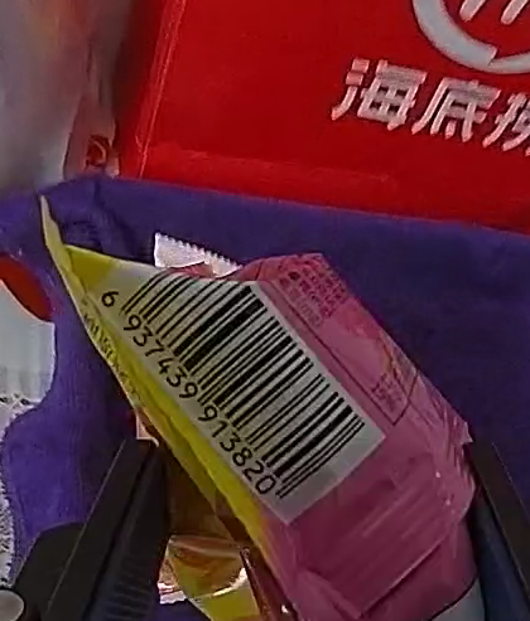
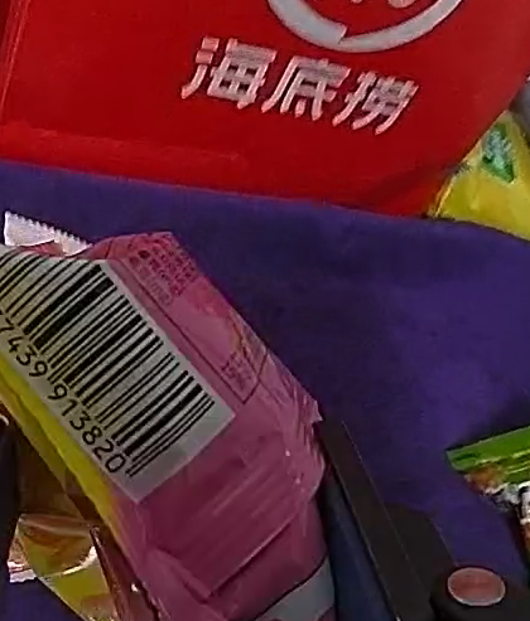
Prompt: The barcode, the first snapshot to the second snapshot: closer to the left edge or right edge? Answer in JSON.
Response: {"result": "left edge"}

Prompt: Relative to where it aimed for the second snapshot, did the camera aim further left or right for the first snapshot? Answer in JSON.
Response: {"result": "left"}

